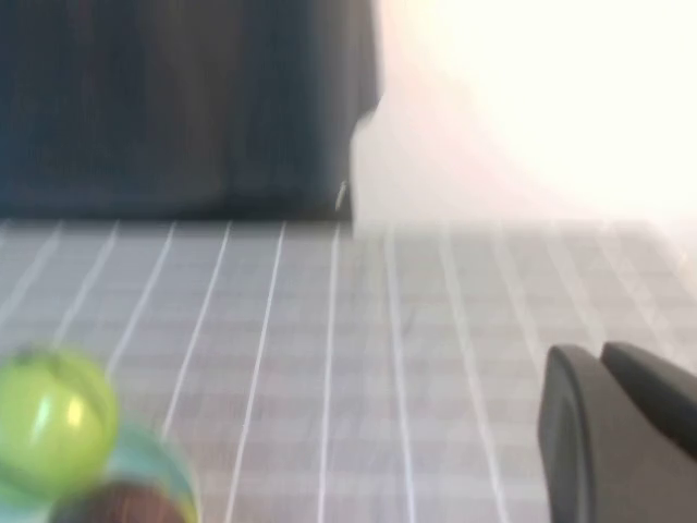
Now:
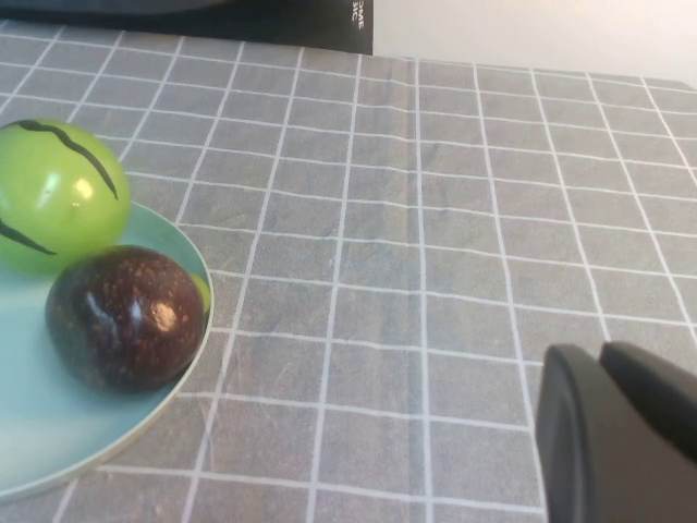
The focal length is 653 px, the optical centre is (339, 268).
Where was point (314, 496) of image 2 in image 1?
out of view
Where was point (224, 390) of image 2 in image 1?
out of view
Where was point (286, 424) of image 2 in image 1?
out of view
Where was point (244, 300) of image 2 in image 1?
[232, 511]
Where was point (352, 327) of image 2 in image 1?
out of view
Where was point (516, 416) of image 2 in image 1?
out of view
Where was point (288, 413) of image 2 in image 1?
out of view
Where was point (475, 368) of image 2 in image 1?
out of view
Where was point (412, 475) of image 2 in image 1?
out of view
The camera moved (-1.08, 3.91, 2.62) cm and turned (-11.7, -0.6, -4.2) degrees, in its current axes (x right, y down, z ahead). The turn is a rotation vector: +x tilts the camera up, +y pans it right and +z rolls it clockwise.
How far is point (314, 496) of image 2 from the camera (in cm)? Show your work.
Match in image 1: out of view, so can't triangulate
Depth: about 30.4 cm
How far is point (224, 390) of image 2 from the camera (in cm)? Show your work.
Match in image 1: out of view, so can't triangulate
Depth: about 34.3 cm
